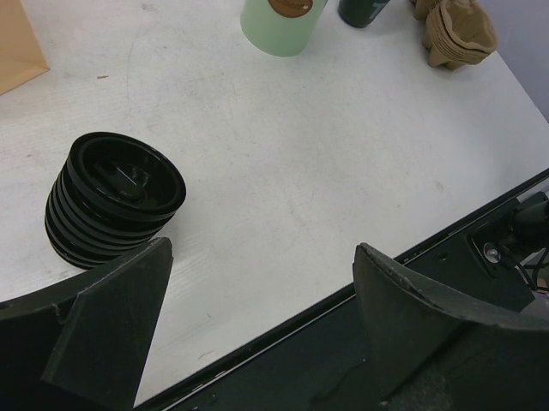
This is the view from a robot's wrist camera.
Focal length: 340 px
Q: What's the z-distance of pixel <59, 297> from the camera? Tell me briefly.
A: The distance between the lens and pixel <59, 297> is 8 centimetres.
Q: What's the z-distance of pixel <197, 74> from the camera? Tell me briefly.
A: The distance between the lens and pixel <197, 74> is 44 centimetres.
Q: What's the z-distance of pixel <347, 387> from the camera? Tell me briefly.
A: The distance between the lens and pixel <347, 387> is 36 centimetres.
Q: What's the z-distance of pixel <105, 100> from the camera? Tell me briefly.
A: The distance between the lens and pixel <105, 100> is 39 centimetres.
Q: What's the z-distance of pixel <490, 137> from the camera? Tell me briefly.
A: The distance between the lens and pixel <490, 137> is 57 centimetres.
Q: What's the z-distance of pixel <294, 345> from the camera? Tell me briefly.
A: The distance between the lens and pixel <294, 345> is 36 centimetres.
